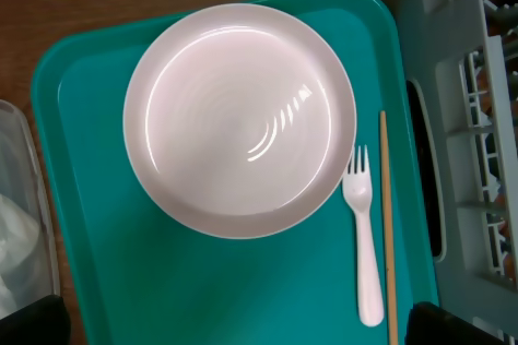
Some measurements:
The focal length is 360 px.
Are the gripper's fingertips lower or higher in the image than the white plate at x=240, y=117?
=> Lower.
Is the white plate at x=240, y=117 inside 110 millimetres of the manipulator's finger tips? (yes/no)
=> No.
